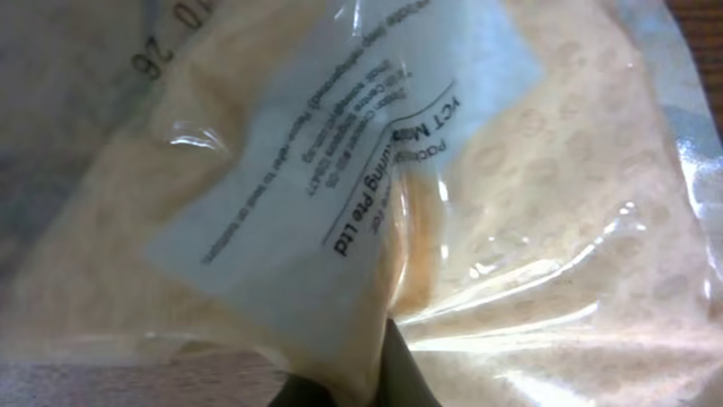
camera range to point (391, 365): 7 centimetres
